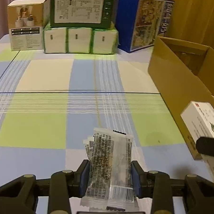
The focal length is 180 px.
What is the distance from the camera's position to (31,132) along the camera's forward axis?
34.2 cm

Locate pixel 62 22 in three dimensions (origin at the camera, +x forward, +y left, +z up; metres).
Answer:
(0.529, 0.146, 0.281)

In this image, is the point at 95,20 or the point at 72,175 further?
the point at 95,20

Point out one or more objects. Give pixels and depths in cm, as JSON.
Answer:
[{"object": "checked tablecloth", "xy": [33, 125], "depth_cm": 35.5}, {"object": "blue milk carton", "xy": [144, 23], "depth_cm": 61.5}, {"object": "small white box", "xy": [27, 26], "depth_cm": 54.0}, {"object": "green box", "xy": [81, 10], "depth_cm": 50.9}]

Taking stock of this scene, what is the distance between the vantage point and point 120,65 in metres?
0.579

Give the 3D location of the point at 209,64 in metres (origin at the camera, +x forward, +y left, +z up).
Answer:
(0.535, -0.354, 0.155)

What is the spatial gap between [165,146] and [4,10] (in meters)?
1.679

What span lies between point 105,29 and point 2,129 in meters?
0.446

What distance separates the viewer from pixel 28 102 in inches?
15.96

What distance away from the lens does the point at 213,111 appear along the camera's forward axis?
0.648ft

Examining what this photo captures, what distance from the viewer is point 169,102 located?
43.6cm

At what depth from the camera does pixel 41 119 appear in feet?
1.214

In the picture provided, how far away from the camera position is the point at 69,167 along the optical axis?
29.3 cm

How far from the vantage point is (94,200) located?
0.122 m

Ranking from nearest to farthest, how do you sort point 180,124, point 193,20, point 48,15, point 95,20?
point 180,124
point 95,20
point 48,15
point 193,20

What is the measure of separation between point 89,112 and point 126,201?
29.4 centimetres

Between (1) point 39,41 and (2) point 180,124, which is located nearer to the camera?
(2) point 180,124

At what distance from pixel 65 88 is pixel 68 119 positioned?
113 millimetres
